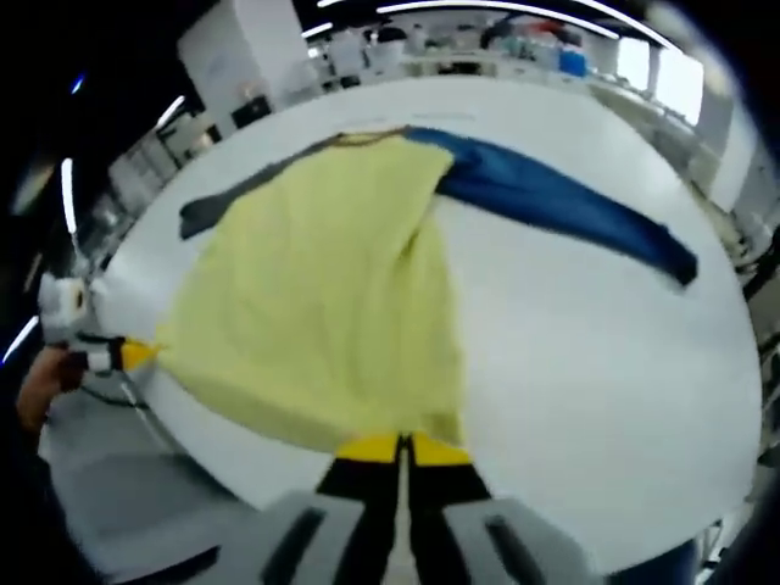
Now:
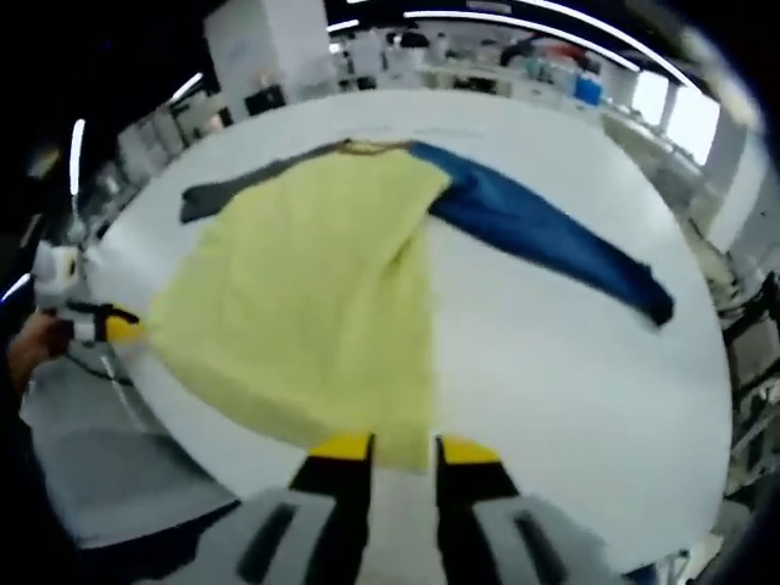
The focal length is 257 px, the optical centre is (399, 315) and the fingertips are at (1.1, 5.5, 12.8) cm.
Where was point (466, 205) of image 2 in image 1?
[474, 182]
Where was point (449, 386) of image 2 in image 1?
[475, 373]
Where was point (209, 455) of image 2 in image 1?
[231, 472]
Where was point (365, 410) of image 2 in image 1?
[389, 408]
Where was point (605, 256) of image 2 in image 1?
[623, 220]
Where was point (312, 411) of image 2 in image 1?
[335, 414]
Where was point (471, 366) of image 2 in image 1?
[498, 349]
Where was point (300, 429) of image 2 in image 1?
[325, 434]
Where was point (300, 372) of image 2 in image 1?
[317, 375]
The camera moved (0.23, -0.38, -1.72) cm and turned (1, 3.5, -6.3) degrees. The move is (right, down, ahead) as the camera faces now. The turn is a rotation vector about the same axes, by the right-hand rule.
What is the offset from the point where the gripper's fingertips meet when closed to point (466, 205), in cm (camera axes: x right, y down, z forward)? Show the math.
In image 1: (474, 182)
Lens distortion: too large to triangulate
Depth by eye ≈ 24.0 cm
Right of the camera ≈ 6.9 cm
Down from the camera ≈ -11.3 cm
Offset = (right, down, depth) - fingertips = (6.9, -11.3, 24.0) - (1.1, 5.5, 12.8) = (5.8, -16.8, 11.2) cm
Would the fingertips close on that exact spot? no
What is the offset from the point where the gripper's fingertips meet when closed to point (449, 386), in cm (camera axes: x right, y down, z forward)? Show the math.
In image 1: (475, 373)
Lens distortion: small
Corrected for the turn = (475, 373) rotated by (-1, -3.5, 6.3) degrees = (452, 384)
Disparity in x = 452 - 449 = 3 px, too small to triangulate
Depth by eye ≈ 15.6 cm
Right of the camera ≈ 3.1 cm
Down from the camera ≈ 4.5 cm
Offset = (right, down, depth) - fingertips = (3.1, 4.5, 15.6) - (1.1, 5.5, 12.8) = (2.0, -1.0, 2.8) cm
Would the fingertips close on that exact spot? no
